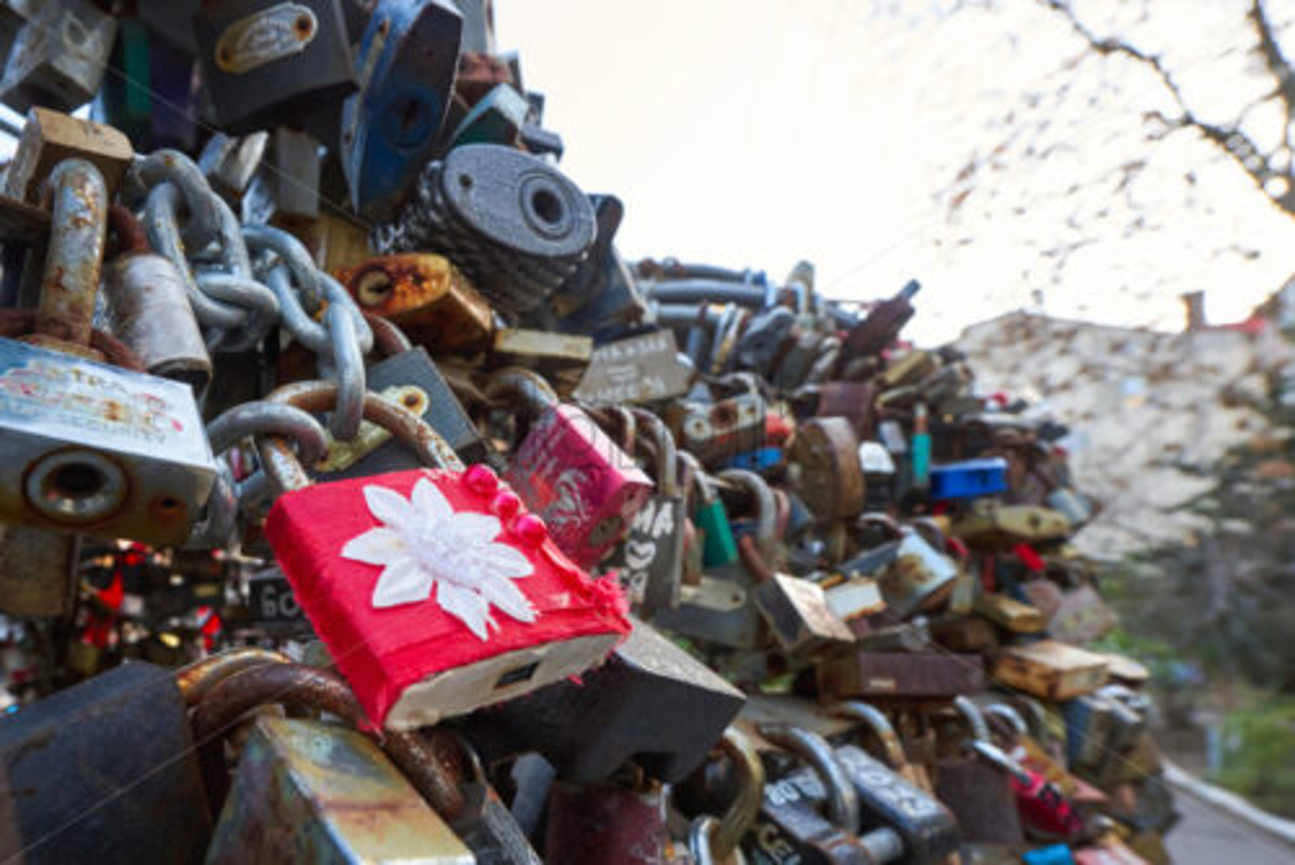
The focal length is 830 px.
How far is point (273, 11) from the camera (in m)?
0.294
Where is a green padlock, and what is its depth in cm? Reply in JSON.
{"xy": [710, 519], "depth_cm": 38.9}
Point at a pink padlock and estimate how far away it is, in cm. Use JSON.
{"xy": [571, 470], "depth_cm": 23.6}
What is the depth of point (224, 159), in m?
0.312
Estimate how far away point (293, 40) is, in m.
0.291
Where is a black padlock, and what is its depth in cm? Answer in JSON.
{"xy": [620, 713], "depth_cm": 19.6}
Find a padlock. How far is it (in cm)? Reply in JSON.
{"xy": [423, 563], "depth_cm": 15.3}
